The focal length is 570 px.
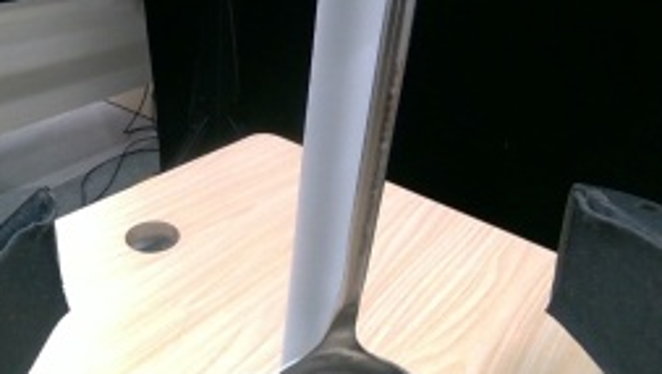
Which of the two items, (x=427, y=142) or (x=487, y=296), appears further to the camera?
(x=427, y=142)

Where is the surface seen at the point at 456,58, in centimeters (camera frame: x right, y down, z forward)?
(27.4, -28.6, 130.8)

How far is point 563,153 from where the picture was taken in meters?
1.27

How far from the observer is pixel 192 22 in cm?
141.5

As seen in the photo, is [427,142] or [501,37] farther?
[427,142]

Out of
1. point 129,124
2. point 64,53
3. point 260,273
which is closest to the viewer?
point 260,273

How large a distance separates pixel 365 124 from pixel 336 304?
60 mm

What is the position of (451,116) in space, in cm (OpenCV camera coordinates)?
(27.4, -16.5, 137.0)

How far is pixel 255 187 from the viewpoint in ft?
1.99

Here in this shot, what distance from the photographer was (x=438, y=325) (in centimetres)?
45.9

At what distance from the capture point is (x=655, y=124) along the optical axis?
1165 mm

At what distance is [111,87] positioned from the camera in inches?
71.08

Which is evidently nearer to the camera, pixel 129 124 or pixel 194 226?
pixel 194 226

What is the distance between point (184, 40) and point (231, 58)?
0.14m

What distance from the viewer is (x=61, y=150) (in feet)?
6.26

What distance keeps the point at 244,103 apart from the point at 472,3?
65.1cm

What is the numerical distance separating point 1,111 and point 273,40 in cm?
78.8

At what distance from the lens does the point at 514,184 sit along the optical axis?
135.7 cm

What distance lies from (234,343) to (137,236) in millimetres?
158

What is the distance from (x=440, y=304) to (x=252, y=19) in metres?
1.14

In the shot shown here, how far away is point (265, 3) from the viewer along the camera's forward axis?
1.41 meters

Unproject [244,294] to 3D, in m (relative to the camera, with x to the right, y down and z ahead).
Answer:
(-0.071, 0.087, 0.458)

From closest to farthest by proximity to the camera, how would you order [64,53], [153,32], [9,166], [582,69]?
[582,69] → [153,32] → [64,53] → [9,166]
